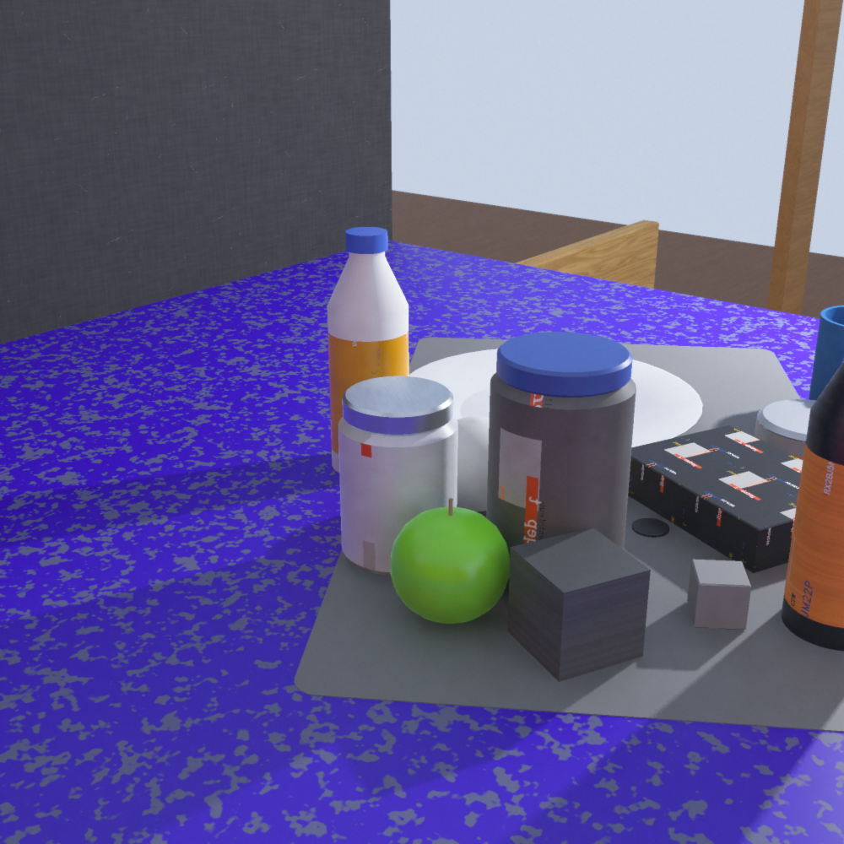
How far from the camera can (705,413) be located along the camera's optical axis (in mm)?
959

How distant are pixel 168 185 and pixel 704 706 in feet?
2.972

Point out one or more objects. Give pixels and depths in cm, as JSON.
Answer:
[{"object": "jar", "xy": [559, 437], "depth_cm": 62.1}, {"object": "block", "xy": [577, 603], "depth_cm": 58.1}]

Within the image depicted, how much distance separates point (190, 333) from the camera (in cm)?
116.9

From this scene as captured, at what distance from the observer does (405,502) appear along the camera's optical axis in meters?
0.673

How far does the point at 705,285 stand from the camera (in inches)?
184.10

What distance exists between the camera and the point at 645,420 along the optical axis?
924 mm

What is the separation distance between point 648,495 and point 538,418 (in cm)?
19.7

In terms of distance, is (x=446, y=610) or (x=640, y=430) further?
(x=640, y=430)

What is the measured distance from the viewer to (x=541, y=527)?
0.644m

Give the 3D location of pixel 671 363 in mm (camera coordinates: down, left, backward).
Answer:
(-57, -243, -1081)

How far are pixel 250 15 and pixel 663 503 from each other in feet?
2.713

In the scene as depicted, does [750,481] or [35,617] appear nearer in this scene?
[35,617]

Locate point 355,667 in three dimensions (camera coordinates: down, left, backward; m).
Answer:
(0.134, 0.036, -0.607)

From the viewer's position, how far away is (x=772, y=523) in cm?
69.8

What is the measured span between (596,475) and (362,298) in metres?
0.240

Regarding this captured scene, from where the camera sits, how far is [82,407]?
3.187 feet

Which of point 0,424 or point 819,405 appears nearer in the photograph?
point 819,405
